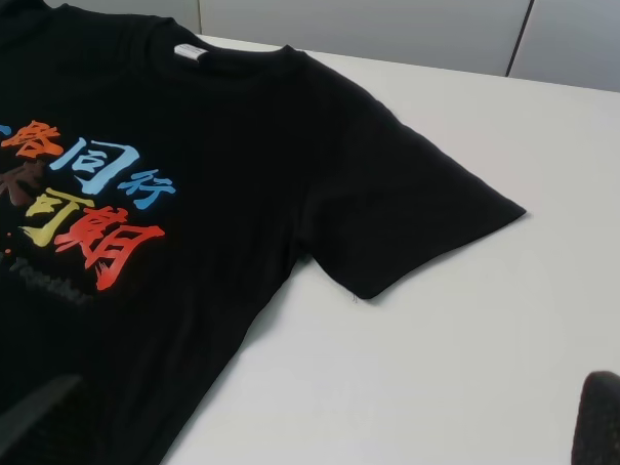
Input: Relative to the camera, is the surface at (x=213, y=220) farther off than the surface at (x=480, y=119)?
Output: no
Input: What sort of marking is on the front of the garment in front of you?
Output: It has brush-style Chinese characters printed in several colours, including blue, orange, yellow and red.
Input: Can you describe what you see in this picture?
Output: A black short-sleeved T-shirt with colourful lettering lies on a white surface, with dark gripper tips showing at the lower left and right edges.
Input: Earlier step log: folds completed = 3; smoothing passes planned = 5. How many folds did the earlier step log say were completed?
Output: The log said 3 folds were completed.
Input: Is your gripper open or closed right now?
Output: My gripper is open, with its two tips far apart at opposite sides of the view.
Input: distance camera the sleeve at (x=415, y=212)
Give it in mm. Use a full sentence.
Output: The sleeve at (x=415, y=212) has a depth from the camera of 489mm.
